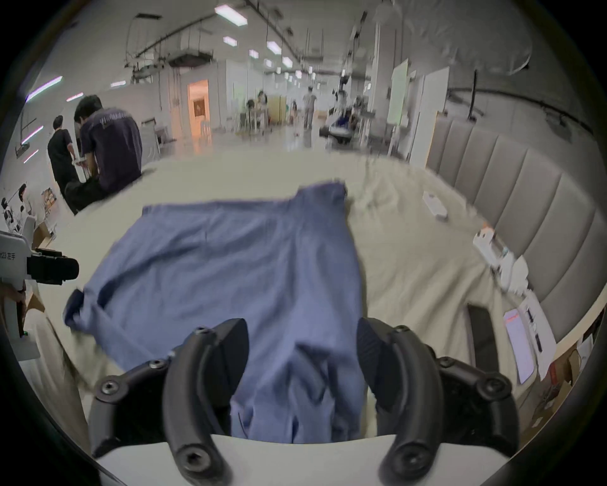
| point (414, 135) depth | 2.50 m. |
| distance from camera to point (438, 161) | 0.73 m. |
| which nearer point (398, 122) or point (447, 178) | Point (447, 178). |
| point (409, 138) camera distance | 2.71 m. |
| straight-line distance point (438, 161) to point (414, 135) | 2.68 m. |
